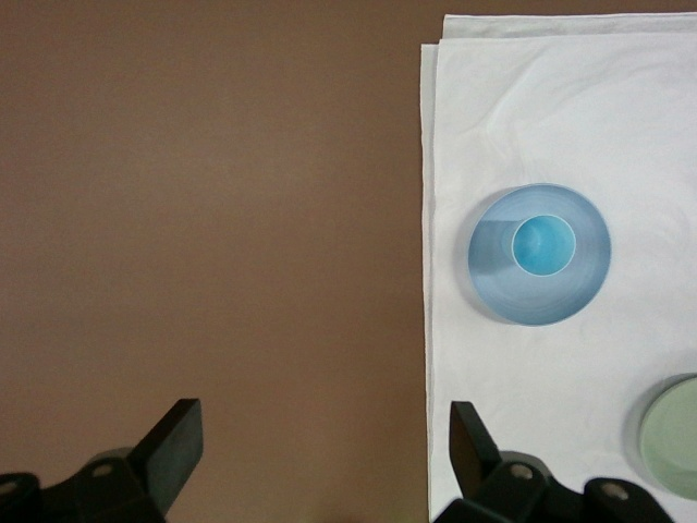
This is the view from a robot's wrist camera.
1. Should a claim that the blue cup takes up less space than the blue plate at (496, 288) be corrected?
no
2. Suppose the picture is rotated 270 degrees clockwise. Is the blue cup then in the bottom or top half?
top
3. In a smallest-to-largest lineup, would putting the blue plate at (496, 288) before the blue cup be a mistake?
yes
